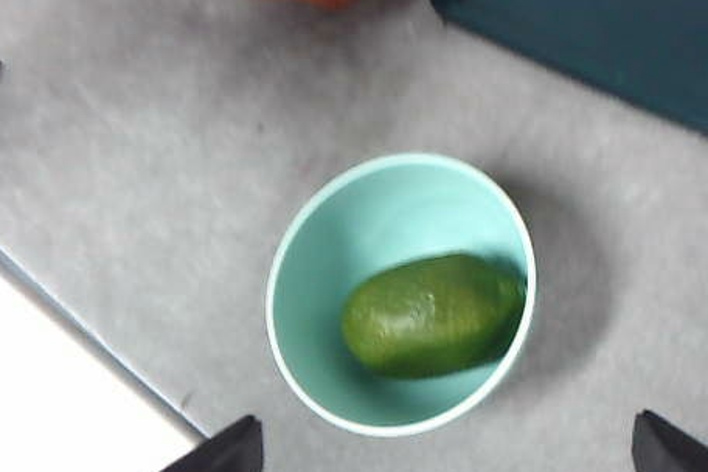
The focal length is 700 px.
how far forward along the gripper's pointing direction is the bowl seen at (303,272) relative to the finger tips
20 cm
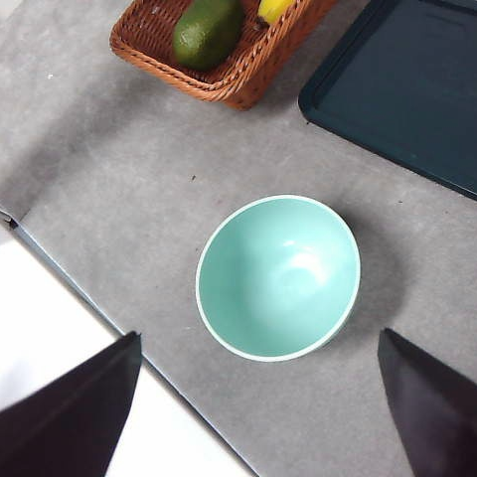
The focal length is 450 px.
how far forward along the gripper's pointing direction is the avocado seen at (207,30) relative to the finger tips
37 cm
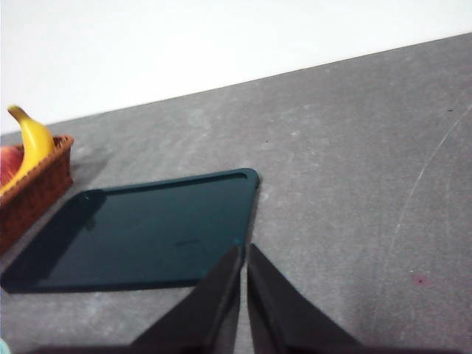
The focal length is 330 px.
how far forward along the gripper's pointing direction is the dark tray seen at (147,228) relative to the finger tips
21 cm
